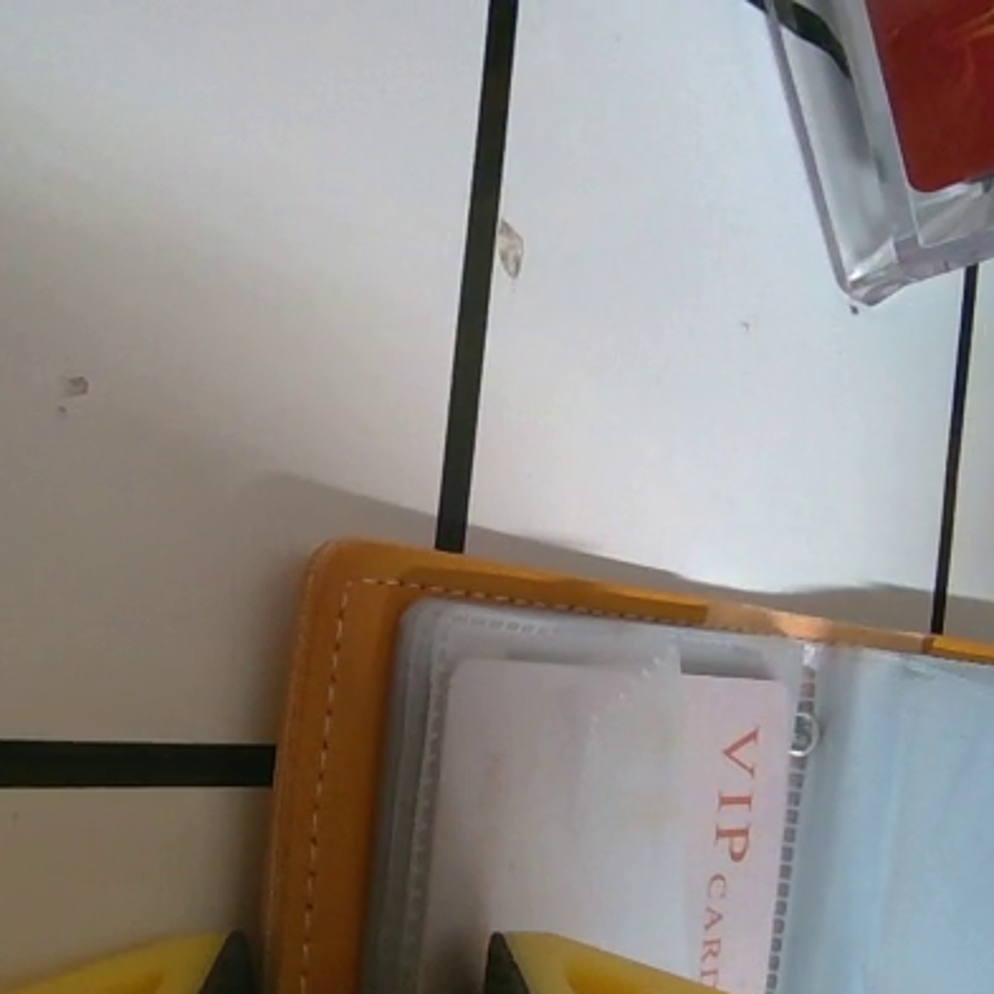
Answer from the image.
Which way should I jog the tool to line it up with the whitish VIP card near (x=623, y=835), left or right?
To reach the whitish VIP card near (x=623, y=835), the hand has to go right.

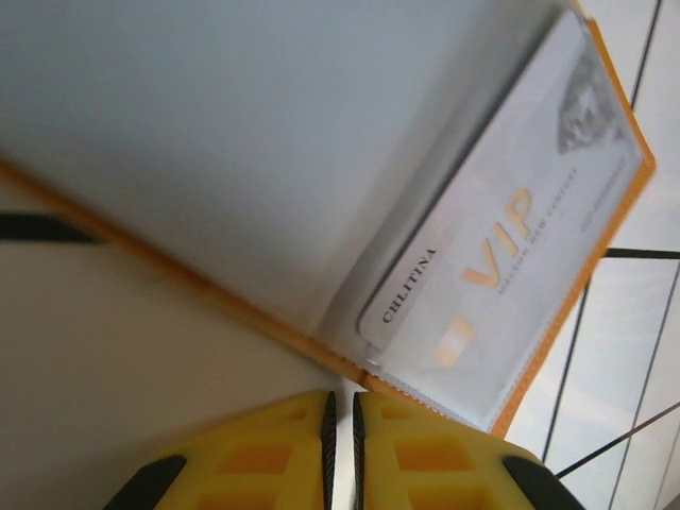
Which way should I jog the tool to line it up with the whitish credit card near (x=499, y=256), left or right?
To reach the whitish credit card near (x=499, y=256), the hand has to go right.

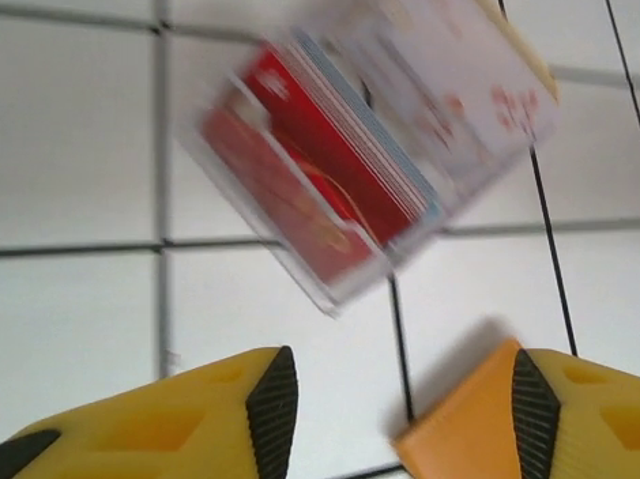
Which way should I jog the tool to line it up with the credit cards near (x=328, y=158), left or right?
To reach the credit cards near (x=328, y=158), the hand has to go left.

